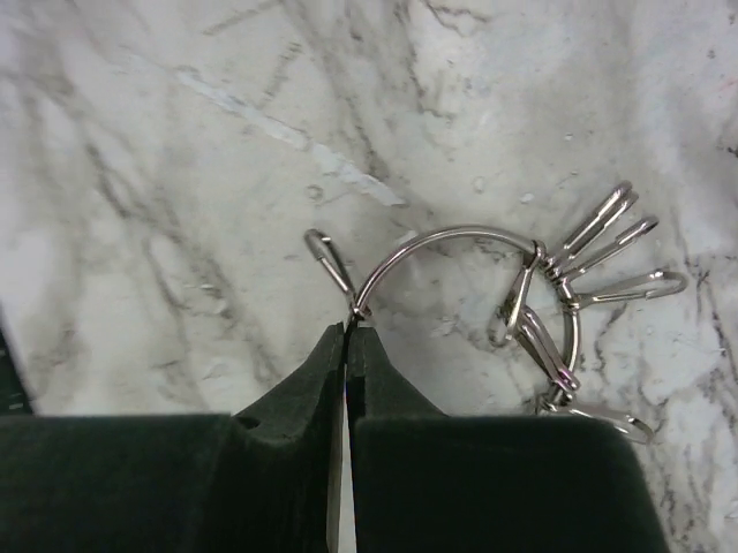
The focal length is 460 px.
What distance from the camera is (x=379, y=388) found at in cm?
9.1

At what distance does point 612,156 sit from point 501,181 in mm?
37

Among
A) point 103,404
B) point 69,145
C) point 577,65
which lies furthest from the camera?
point 103,404

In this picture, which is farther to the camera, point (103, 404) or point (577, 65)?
point (103, 404)

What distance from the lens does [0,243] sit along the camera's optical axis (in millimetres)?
184

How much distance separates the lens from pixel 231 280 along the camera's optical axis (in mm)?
175

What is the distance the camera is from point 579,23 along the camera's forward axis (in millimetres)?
144

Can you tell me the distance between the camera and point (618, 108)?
0.147 metres

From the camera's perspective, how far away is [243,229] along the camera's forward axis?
170 millimetres

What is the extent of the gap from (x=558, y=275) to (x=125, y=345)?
171mm

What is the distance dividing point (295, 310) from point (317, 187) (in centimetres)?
4.7

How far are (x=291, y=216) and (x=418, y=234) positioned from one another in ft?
0.154

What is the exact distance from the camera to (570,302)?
160 mm

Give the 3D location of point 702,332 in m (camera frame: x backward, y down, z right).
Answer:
(-0.157, 0.019, 0.116)

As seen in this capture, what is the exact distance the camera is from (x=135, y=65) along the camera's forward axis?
16.3 centimetres

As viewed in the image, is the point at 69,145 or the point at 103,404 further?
the point at 103,404

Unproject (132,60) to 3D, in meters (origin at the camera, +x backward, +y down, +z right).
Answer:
(-0.163, -0.079, -0.087)
